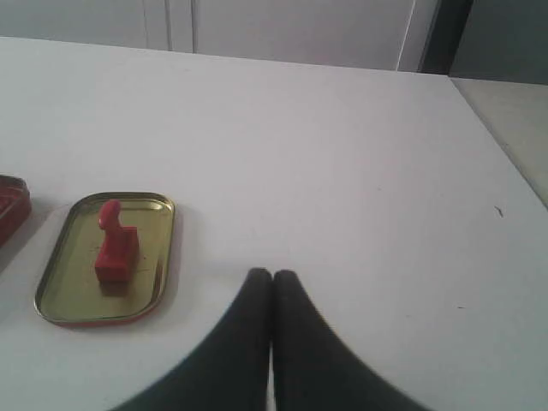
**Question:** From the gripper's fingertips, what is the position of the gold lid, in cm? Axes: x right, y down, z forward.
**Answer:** -14.7, 4.6, 19.0

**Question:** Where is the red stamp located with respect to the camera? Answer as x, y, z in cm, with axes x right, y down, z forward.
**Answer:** -12.1, 4.7, 31.9

